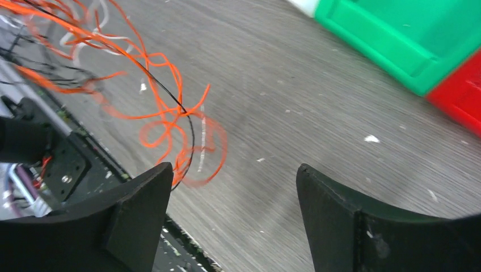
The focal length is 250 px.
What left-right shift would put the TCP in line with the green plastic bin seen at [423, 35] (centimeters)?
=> 17.3 cm right
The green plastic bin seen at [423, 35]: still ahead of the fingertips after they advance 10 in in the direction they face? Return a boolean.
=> false
